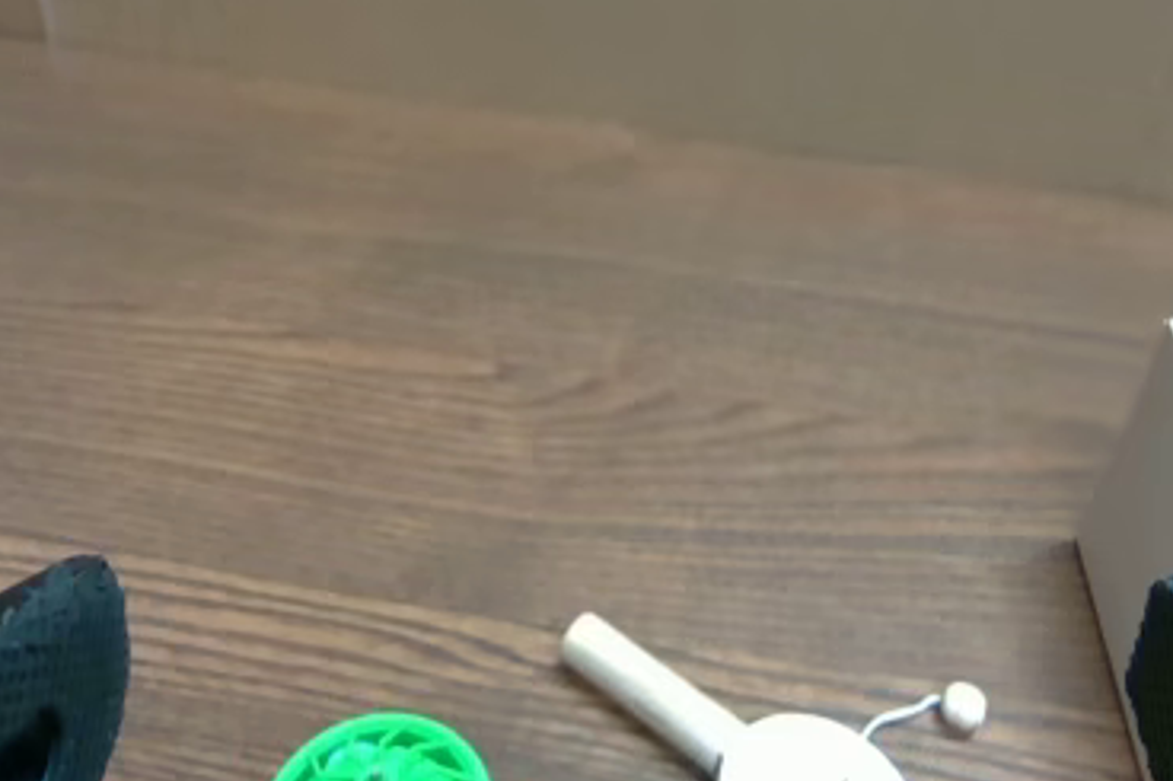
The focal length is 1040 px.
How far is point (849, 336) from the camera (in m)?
0.452
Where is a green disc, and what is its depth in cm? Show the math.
Pixel: (390, 766)
Edge pixels: (285, 765), (482, 765)
Apparent size = 482 - 285 = 197 px
Physical size ≈ 4.4 cm
Depth = focal length · physical size / apparent size = 1040 · 4.4 / 197 = 23.2 cm
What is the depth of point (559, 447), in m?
0.369
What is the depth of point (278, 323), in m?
0.416
